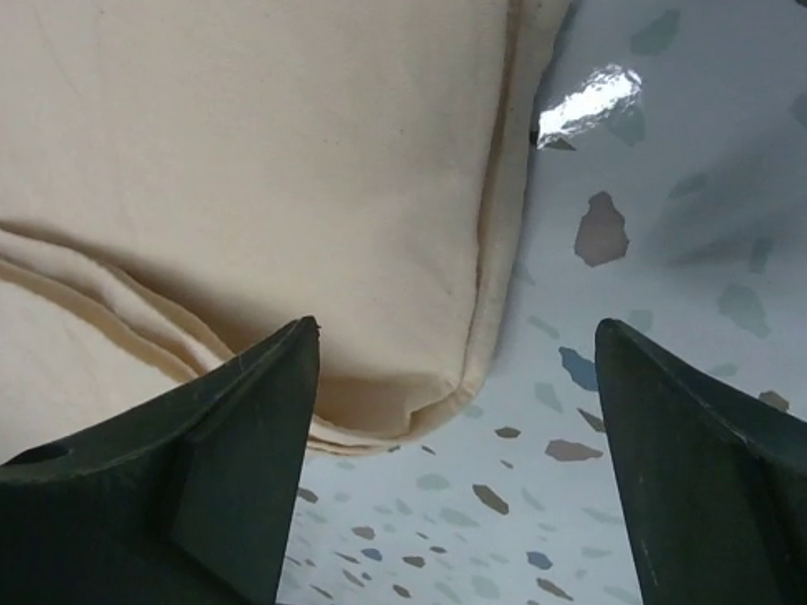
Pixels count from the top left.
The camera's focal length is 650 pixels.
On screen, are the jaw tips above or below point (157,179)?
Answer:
The jaw tips appear below point (157,179) in the camera image.
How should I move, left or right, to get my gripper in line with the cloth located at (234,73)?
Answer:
I'm going with left.
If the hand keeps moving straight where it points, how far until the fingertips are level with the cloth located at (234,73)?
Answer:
62 millimetres.
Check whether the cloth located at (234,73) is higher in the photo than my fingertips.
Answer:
Yes.
